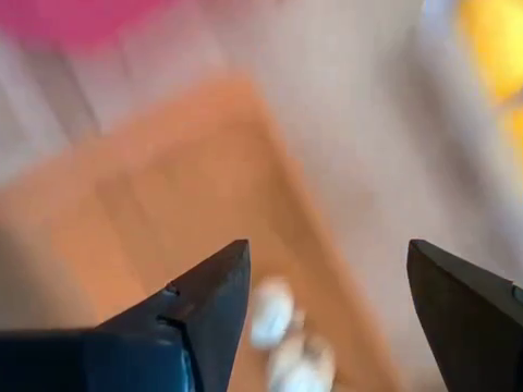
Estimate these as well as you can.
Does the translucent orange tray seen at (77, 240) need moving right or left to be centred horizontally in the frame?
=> right
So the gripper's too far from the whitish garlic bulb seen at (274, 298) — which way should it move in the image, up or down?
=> down
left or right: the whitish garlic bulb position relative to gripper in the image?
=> left
